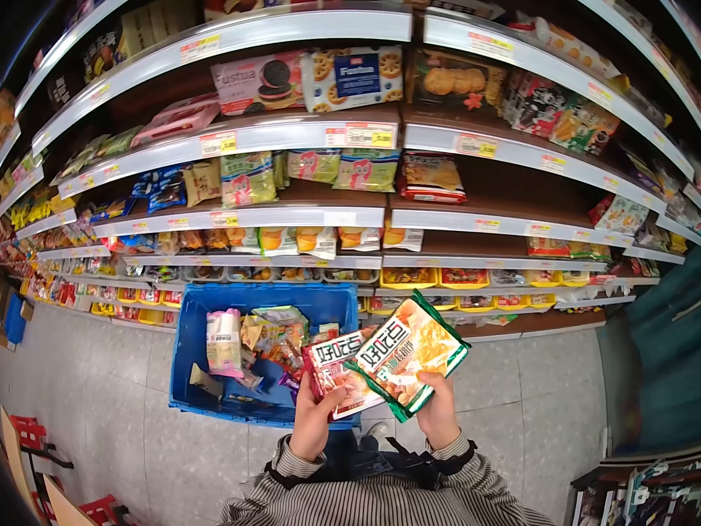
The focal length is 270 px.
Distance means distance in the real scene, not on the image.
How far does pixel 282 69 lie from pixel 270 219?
1.031 ft

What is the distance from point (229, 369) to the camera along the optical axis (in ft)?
2.507

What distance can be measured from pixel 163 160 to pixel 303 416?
665mm

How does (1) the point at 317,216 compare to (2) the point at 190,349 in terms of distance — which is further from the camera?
(2) the point at 190,349

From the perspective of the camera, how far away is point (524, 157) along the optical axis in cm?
37.0

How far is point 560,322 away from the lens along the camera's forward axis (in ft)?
4.329

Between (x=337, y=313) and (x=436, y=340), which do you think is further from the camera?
(x=337, y=313)

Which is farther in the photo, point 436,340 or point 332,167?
point 332,167

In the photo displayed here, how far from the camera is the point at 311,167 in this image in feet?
1.812

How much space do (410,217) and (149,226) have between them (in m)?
0.634

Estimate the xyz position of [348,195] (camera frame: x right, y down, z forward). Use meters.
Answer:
(-0.005, -0.140, 0.550)

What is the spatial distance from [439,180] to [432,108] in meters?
0.159

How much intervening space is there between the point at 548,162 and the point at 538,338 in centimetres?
142.9

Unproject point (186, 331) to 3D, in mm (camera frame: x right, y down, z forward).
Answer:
(-537, 217, 737)

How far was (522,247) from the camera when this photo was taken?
683 mm

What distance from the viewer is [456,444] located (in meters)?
0.314

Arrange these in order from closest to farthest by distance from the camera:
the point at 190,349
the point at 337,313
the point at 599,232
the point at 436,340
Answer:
1. the point at 436,340
2. the point at 599,232
3. the point at 190,349
4. the point at 337,313

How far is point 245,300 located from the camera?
32.92 inches

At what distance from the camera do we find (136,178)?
531 millimetres

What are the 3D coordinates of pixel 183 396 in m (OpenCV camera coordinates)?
(-0.533, 0.411, 0.653)

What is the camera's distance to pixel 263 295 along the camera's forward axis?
0.828 metres

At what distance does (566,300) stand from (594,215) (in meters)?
0.643

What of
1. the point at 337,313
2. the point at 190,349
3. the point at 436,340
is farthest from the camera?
the point at 337,313
